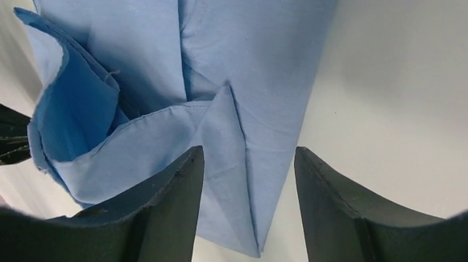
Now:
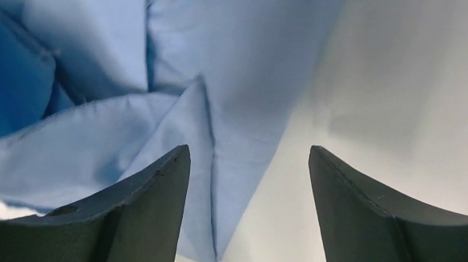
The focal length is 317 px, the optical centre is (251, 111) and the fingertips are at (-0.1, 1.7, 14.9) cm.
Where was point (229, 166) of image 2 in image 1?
[259, 157]
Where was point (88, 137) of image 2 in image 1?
[142, 145]
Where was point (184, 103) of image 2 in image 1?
[216, 106]
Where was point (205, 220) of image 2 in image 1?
[245, 209]
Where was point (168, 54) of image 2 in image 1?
[201, 66]
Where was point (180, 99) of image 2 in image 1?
[212, 103]
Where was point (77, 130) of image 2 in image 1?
[133, 140]
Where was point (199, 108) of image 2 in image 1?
[229, 108]
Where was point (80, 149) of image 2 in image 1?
[137, 156]
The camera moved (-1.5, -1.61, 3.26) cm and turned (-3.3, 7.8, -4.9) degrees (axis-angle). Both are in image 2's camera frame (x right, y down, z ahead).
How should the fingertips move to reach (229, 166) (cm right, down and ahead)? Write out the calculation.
In image 1: (259, 157)
Lens distortion: small
With the camera's turn undone = (259, 157) rotated by (3.3, -7.8, 4.9) degrees = (213, 137)
Shift in y = 137 - 166 = -29 px
Pixels from centre = 137 - 111 = 26 px
Depth = (focal length * move down - pixels from centre * move ahead) / shift = (317 * (-1.61) - 26 * 3.26) / (-29) = (-510.37 - 84.76) / (-29) = -595.13 / (-29) = 20.5 cm
Right of the camera = (x - centre x) * depth / focal length = (229 - 251) * 20.5 / 317 = -1.4 cm
Down from the camera = (y - centre y) * depth / focal length = (166 - 111) * 20.5 / 317 = 3.6 cm
From the fingertips = (right, down, depth) - fingertips = (-1.4, 3.6, 20.5) - (-0.1, 1.7, 14.9) = (-1.3, 1.9, 5.6) cm
If I closed now, would that point be between the fingertips? no
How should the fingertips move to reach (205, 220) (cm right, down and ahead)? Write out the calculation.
In image 1: (245, 209)
Lens distortion: small
With the camera's turn undone = (245, 209) rotated by (3.3, -7.8, 4.9) degrees = (194, 188)
Shift in y = 188 - 220 = -32 px
Pixels from centre = 188 - 111 = 77 px
Depth = (focal length * move down - pixels from centre * move ahead) / shift = (317 * (-1.61) - 77 * 3.26) / (-32) = (-510.37 - 251.02) / (-32) = -761.39 / (-32) = 23.8 cm
Right of the camera = (x - centre x) * depth / focal length = (205 - 251) * 23.8 / 317 = -3.5 cm
Down from the camera = (y - centre y) * depth / focal length = (220 - 111) * 23.8 / 317 = 8.2 cm
From the fingertips = (right, down, depth) - fingertips = (-3.5, 8.2, 23.8) - (-0.1, 1.7, 14.9) = (-3.4, 6.5, 8.9) cm
If I closed now, would that point be between the fingertips? no
